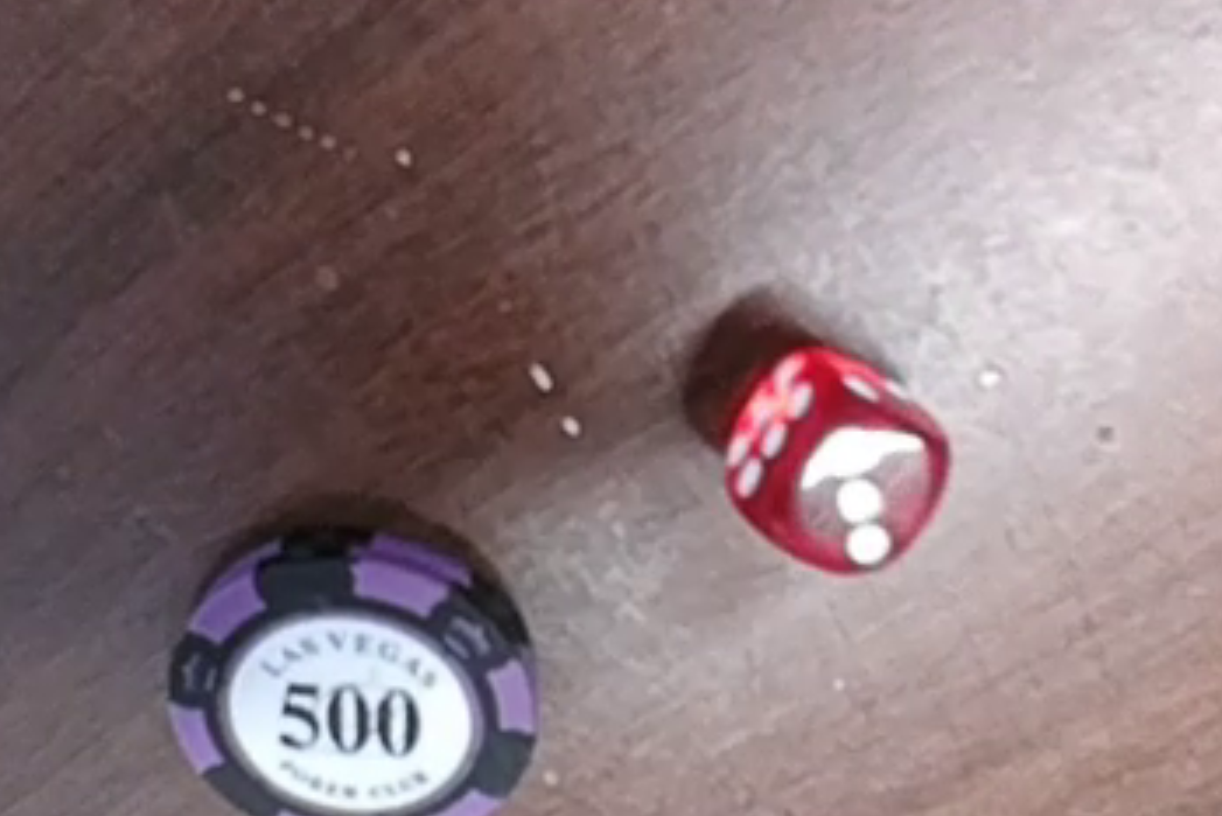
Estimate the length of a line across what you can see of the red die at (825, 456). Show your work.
Physical size ~ 2.1 cm
Edges: (746, 397), (920, 527)
Size in pixels = sqrt((920 - 746)**2 + (527 - 397)**2) = 217 px
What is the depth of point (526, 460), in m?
0.117
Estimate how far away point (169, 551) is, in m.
0.121
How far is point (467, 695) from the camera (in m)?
0.121
